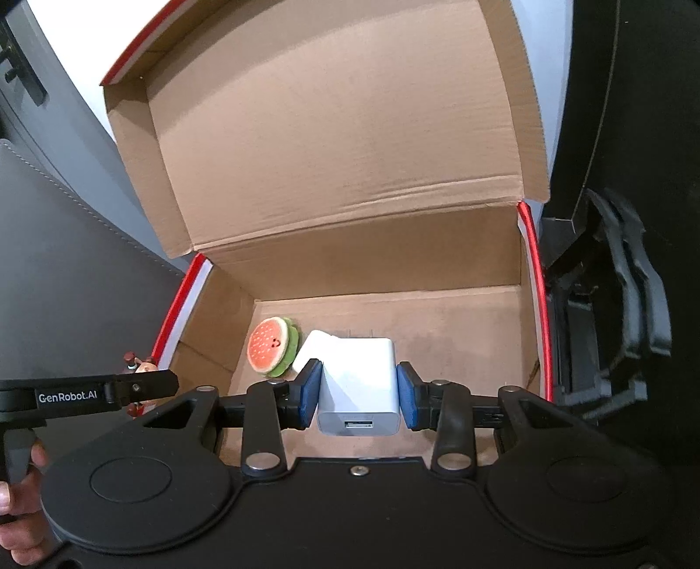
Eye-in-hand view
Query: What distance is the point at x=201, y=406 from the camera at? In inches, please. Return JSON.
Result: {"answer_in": 3.1}
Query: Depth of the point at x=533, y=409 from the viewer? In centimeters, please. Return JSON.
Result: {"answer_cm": 7.8}
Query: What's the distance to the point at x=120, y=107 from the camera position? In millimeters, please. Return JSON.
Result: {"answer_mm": 225}
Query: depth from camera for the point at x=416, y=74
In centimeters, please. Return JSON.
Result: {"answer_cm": 16.4}
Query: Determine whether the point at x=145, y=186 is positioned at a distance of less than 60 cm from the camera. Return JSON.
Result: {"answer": true}
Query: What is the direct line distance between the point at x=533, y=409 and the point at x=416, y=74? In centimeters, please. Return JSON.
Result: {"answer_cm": 18.6}
